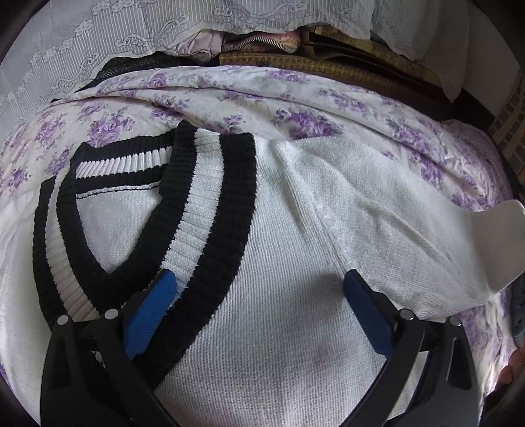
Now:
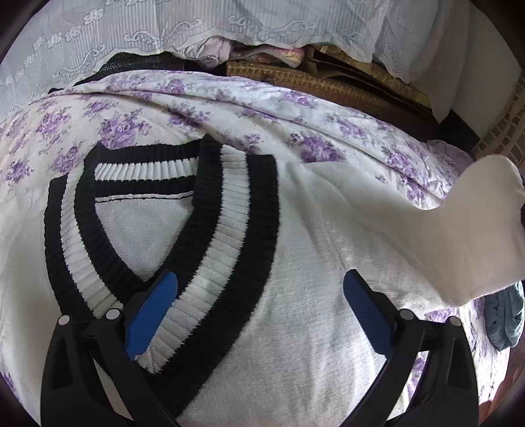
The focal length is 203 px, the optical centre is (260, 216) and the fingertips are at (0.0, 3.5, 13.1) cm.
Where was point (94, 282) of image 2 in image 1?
[67, 275]
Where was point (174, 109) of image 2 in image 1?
[156, 102]
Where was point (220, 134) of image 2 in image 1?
[199, 120]
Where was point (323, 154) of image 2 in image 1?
[315, 129]
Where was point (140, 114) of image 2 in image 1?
[126, 111]
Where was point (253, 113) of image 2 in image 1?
[236, 95]
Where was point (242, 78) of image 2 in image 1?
[231, 65]
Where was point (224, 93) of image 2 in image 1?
[205, 78]
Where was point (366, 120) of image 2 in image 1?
[368, 95]
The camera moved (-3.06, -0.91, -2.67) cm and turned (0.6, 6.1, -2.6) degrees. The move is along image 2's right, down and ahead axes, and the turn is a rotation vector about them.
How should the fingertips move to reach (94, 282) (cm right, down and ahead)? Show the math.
Match in image 1: (67, 275)
Lens distortion: too large to triangulate
Depth by eye: about 9.8 cm
Right of the camera: about -11.3 cm
Down from the camera: about 4.5 cm
Offset = (right, down, depth) - fingertips = (-11.3, 4.5, 9.8) - (0.0, 3.5, 13.1) = (-11.3, 1.0, -3.3) cm
Is that point where the fingertips would close? no
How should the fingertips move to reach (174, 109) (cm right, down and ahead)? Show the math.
Match in image 1: (156, 102)
Lens distortion: too large to triangulate
Depth by eye: about 19.6 cm
Right of the camera: about -10.0 cm
Down from the camera: about -12.3 cm
Offset = (right, down, depth) - fingertips = (-10.0, -12.3, 19.6) - (0.0, 3.5, 13.1) = (-10.0, -15.8, 6.5) cm
Is that point where the fingertips would close? no
